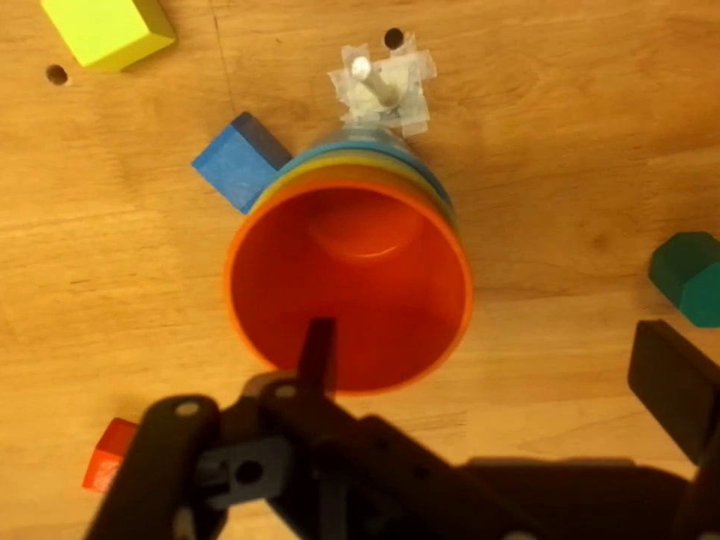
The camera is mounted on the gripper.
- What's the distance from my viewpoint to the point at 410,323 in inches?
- Depth: 7.9 in.
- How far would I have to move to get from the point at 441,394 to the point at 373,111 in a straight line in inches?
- That's roughly 7.0 in.
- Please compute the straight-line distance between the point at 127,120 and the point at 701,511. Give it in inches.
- Straight line: 11.0 in.
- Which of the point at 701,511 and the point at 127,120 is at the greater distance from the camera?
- It's the point at 127,120.
